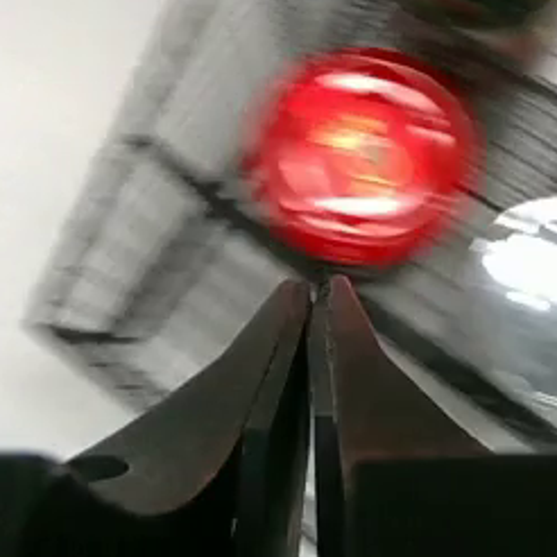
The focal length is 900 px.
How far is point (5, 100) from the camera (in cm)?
45.2
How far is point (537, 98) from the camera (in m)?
0.252
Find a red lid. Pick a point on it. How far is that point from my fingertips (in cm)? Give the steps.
Where the fingertips would meet: pixel (314, 296), depth ≈ 14.9 cm
Red lid: pixel (356, 152), depth ≈ 25.7 cm
Forward = object depth - fingertip depth = 25.7 - 14.9 = 10.8 cm
Right of the fingertips ≈ 0.8 cm
Down from the fingertips ≈ -2.7 cm
Distance = √(forward² + right² + down²) = √(10.8² + 0.8² + (-2.7)²) = 11.2 cm
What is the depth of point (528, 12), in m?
0.241
